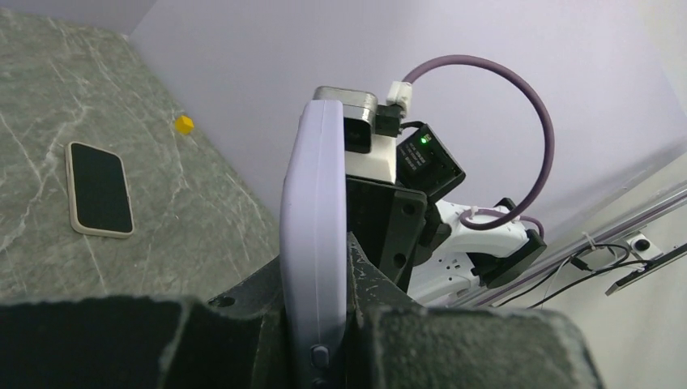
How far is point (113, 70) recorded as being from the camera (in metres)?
0.68

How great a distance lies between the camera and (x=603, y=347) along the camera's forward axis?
1.02 meters

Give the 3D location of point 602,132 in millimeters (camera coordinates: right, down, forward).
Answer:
(580, -143, 772)

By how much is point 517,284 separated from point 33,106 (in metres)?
0.96

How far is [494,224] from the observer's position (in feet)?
1.44

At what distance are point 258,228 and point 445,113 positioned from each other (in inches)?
18.95

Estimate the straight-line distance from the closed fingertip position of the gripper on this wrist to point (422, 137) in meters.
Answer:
0.18

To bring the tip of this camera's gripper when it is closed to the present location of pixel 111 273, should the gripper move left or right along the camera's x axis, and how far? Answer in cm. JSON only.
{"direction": "left", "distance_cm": 28.5}

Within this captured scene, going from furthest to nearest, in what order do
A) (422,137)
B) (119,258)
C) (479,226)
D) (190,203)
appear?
1. (190,203)
2. (119,258)
3. (479,226)
4. (422,137)

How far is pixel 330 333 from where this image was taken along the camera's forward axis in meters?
0.07

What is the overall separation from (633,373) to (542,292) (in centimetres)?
54.9

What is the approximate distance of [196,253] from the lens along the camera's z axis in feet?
1.88

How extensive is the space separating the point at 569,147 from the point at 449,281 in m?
0.49

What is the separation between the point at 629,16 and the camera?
70.4cm

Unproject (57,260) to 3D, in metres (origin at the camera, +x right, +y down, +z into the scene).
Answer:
(-0.325, 0.073, 0.393)

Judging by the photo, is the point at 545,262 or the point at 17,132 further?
the point at 545,262

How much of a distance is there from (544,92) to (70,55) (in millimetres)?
925

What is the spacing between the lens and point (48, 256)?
388 mm

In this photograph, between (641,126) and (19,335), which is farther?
(641,126)

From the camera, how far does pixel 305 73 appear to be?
77.0cm

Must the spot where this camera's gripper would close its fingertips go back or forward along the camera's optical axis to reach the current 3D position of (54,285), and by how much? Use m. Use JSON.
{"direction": "forward", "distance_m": 0.227}

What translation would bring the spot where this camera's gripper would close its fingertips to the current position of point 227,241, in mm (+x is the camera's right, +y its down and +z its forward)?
(-210, 66, 505)

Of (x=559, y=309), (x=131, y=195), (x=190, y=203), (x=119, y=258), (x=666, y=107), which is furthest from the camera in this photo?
(x=559, y=309)

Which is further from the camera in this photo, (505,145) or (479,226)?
(505,145)

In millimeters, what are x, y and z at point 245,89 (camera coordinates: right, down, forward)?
(-222, -246, 800)

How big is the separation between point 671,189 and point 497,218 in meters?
0.57

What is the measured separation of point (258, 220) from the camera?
0.78 meters
